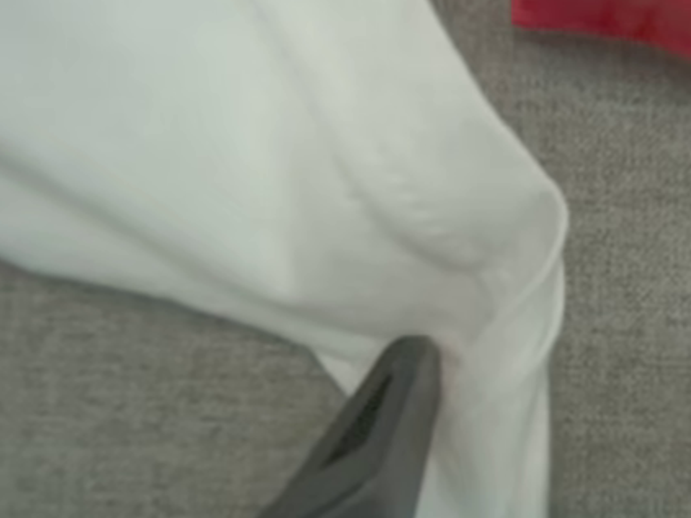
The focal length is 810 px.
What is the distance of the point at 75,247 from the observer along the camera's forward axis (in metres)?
0.105

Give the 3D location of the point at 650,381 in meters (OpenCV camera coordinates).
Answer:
(0.039, 0.016, 0.100)

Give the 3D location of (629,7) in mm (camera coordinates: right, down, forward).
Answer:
(33, -30, 91)

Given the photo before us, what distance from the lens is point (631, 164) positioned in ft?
0.343

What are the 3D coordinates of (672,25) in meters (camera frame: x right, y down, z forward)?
(0.038, -0.028, 0.091)

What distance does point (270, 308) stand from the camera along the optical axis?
10.2 cm

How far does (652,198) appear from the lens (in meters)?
0.103

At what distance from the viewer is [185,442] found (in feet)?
0.348

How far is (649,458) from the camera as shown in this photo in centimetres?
9.9

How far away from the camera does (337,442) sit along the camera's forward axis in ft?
0.282

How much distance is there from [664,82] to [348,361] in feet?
0.186

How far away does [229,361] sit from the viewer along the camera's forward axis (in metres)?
0.107

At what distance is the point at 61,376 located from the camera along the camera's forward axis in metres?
0.108
